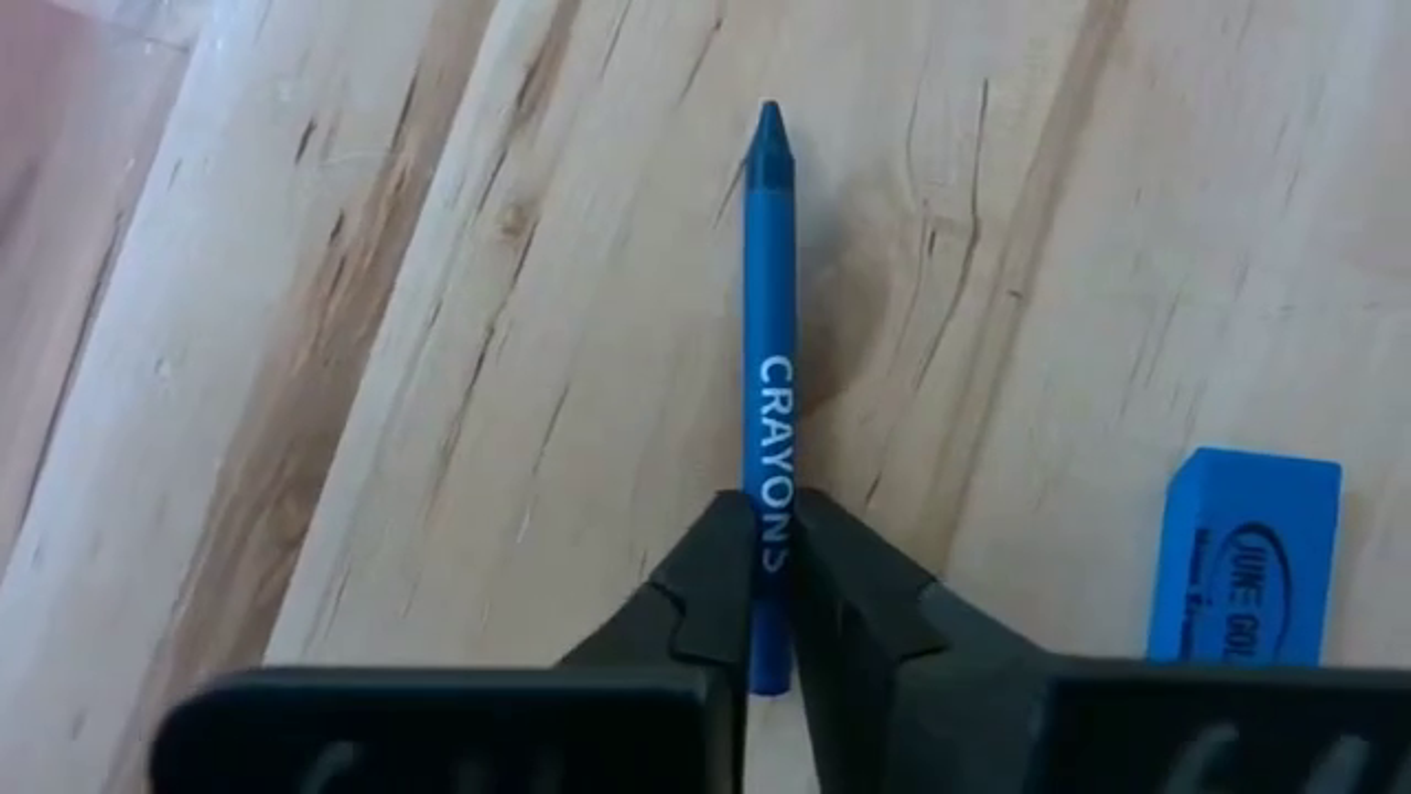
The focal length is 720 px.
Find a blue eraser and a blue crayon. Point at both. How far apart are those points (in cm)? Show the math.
Blue eraser: pixel (1246, 550), depth ≈ 9.3 cm
Blue crayon: pixel (768, 331), depth ≈ 9.4 cm
Difference across the image ≈ 6.9 cm
Depth difference = 9.4 − 9.3 = 0.1 cm
Straight-line distance = √(difference across the image² + depth difference²) = √(6.9² + 0.1²) = 6.9 cm
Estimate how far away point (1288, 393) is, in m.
0.098
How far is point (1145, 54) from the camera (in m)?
0.099
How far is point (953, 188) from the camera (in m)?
0.100
